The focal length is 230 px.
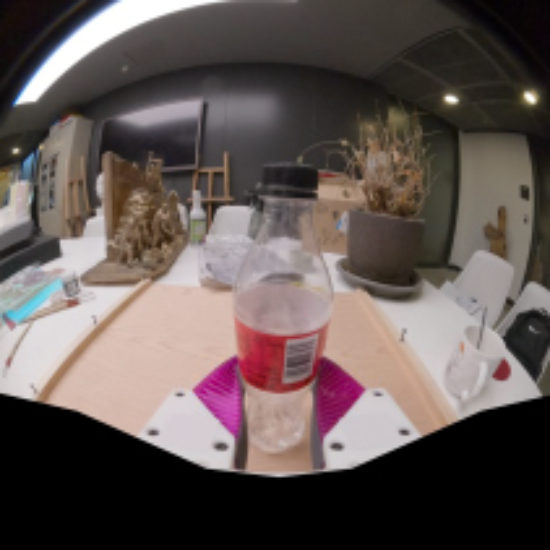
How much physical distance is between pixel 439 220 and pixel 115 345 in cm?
415.3

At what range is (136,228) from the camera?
1.811ft

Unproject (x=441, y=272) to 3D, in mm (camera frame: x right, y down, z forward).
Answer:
(2796, -27, 3067)

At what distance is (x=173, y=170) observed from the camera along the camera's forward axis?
2.20 meters

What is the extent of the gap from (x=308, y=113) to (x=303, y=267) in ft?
9.29

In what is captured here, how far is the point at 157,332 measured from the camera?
0.35 m

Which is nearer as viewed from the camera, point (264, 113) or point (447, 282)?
point (447, 282)

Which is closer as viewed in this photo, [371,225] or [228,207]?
[371,225]

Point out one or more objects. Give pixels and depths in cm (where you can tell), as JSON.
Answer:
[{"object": "long ceiling light strip", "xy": [183, 1]}, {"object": "wooden table", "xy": [149, 332], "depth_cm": 35.1}]

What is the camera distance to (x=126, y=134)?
6.233 feet

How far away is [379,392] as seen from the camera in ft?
0.31

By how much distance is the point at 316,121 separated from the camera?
2210mm

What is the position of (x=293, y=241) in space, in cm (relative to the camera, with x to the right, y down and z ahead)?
(0.8, -1.5, 9.7)

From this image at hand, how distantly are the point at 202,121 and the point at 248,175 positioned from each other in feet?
2.88

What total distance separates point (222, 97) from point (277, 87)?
2.157 ft

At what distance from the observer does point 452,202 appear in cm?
287.7

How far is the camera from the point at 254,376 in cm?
11.3

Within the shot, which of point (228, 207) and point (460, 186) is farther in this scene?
point (460, 186)
